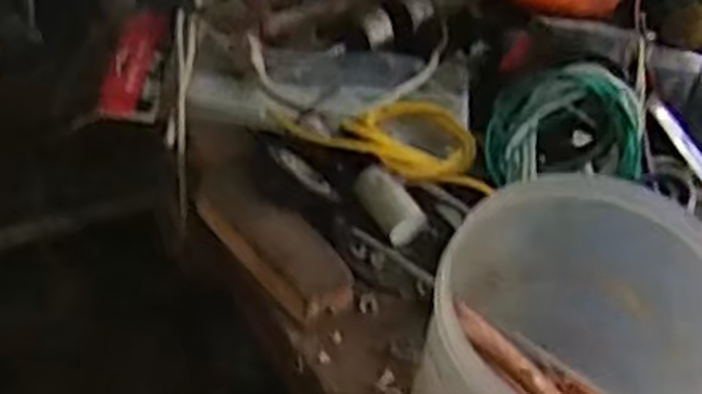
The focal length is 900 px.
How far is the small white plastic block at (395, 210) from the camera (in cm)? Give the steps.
Opposite edges: (363, 169), (415, 237)
Real size ≈ 5.9 cm
Size in the image = √((415 - 363)² + (237 - 169)²) = 86 px
Depth = focal length × real size / size in the image = 900 × 5.9 / 86 = 61.7 cm
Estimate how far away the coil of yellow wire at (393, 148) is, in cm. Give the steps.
Opposite edges: (283, 121), (492, 190)
Real size ≈ 15.4 cm
Size in the image = √((492 - 283)² + (190 - 121)²) = 220 px
Depth = focal length × real size / size in the image = 900 × 15.4 / 220 = 63.0 cm
